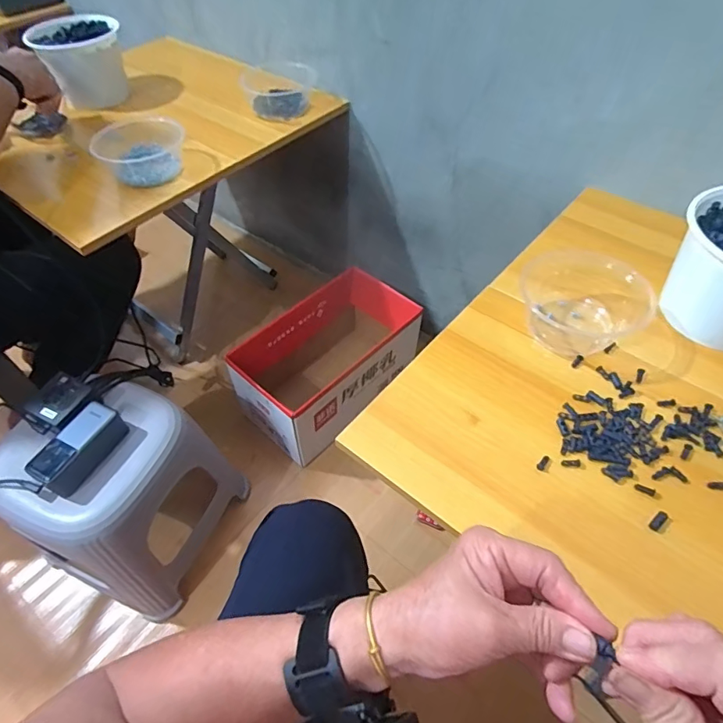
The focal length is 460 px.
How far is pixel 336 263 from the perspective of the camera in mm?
1316

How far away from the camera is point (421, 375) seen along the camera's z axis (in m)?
0.50

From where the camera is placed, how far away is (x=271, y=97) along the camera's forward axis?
2.896 feet

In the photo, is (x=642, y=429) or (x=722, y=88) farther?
(x=722, y=88)

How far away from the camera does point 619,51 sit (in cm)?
61.2

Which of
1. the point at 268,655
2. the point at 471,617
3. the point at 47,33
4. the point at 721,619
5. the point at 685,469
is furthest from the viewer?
the point at 47,33

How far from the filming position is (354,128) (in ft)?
3.11

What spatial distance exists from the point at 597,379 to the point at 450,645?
0.35 m

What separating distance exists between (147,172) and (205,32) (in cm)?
52.1

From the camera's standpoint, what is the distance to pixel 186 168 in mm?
764

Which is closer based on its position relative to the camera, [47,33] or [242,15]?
[47,33]

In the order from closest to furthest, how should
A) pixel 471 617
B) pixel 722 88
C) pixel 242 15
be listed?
pixel 471 617
pixel 722 88
pixel 242 15

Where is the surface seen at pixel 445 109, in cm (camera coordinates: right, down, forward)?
(13.8, -41.7, 80.5)

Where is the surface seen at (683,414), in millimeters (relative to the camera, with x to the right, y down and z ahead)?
(315, 53, 465)

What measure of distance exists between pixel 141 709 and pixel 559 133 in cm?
81.8

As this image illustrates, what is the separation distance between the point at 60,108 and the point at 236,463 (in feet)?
2.44

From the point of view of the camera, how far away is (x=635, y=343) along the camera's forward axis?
526 mm

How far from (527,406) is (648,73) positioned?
0.46 meters

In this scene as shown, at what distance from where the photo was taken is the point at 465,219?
2.958 feet

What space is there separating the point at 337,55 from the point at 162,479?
79.6 centimetres

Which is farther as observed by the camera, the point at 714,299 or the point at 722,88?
the point at 722,88

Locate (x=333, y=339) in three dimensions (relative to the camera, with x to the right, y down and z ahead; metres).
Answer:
(-0.069, -0.051, 1.116)

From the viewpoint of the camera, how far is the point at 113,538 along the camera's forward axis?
61.0 centimetres
